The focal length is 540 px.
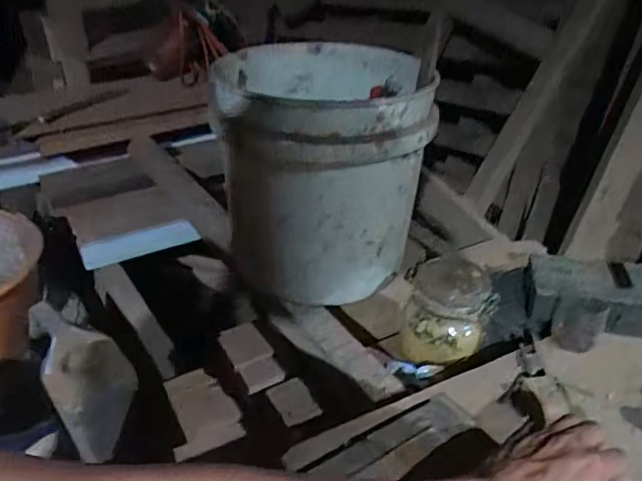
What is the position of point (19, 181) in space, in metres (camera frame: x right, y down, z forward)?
(-0.750, -0.147, 1.349)

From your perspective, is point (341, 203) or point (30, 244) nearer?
point (341, 203)

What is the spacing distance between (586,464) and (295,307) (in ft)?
1.423

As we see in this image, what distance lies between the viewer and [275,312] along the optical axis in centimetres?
75.5

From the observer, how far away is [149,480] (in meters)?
0.286

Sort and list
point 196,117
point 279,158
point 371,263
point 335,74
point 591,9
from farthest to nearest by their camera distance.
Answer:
point 196,117, point 591,9, point 335,74, point 371,263, point 279,158

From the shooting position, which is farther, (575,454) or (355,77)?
(355,77)

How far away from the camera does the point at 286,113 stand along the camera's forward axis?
1.941 ft

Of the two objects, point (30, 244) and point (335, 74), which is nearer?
point (335, 74)

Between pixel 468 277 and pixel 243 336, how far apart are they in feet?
1.053

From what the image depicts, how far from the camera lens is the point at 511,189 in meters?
1.116

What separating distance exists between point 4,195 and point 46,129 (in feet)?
1.203

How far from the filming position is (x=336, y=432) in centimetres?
52.2

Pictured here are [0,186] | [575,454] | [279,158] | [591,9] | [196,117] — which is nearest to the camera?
[575,454]

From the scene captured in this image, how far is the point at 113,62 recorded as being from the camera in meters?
1.419

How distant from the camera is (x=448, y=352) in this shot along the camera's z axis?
2.220 ft

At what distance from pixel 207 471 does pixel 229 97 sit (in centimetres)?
43.5

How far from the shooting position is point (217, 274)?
1.480 metres

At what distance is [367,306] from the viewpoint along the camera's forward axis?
2.820 feet

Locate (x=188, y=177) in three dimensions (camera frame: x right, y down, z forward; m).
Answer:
(-0.285, -0.135, 1.164)

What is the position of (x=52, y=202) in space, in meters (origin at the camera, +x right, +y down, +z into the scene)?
(-0.674, -0.095, 1.362)

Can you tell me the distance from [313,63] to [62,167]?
0.801 meters

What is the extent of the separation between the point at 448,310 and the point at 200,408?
36.9 centimetres
